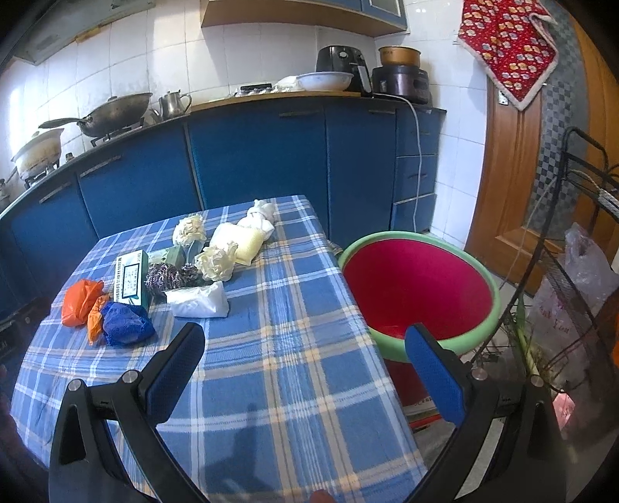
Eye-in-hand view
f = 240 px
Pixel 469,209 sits 109.8 centimeters from the camera.
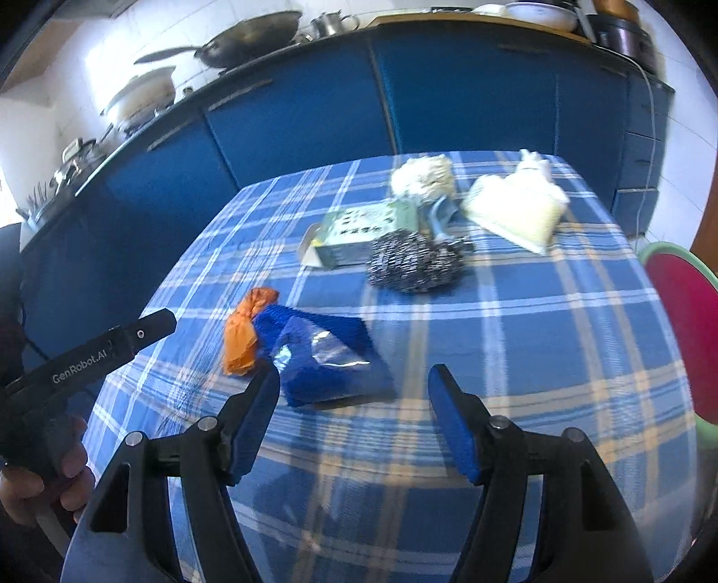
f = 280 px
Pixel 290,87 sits 43.2 centimeters from the camera.
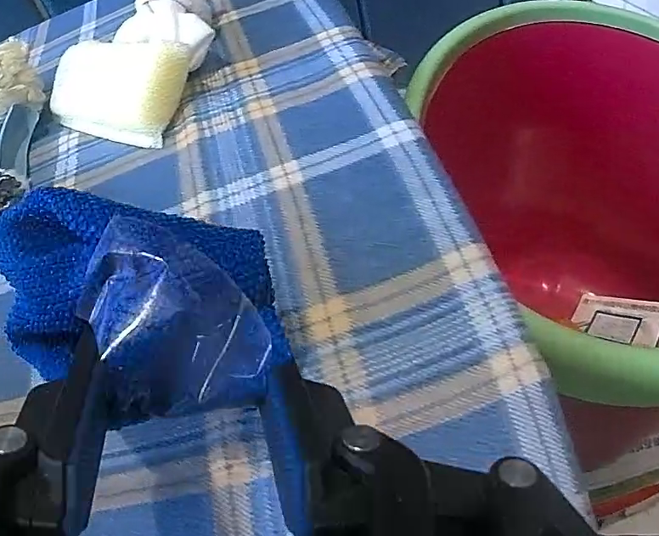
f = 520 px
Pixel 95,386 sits 9.0 centimeters from the camera.
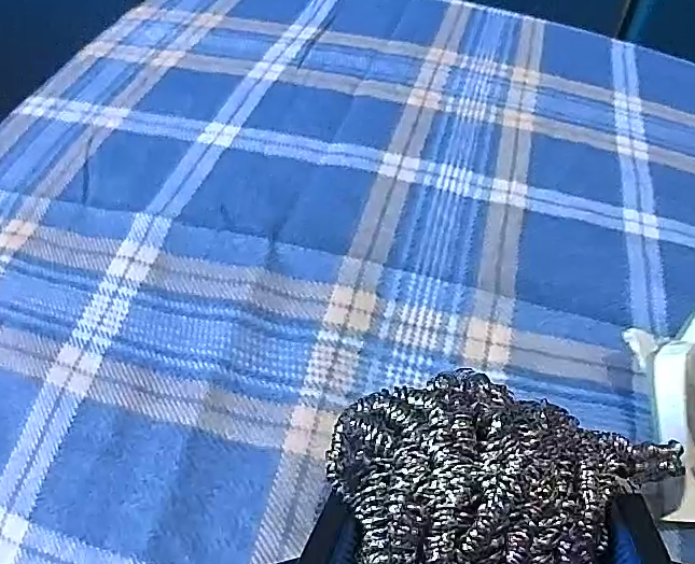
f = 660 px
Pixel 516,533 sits 9.4 centimeters from the camera.
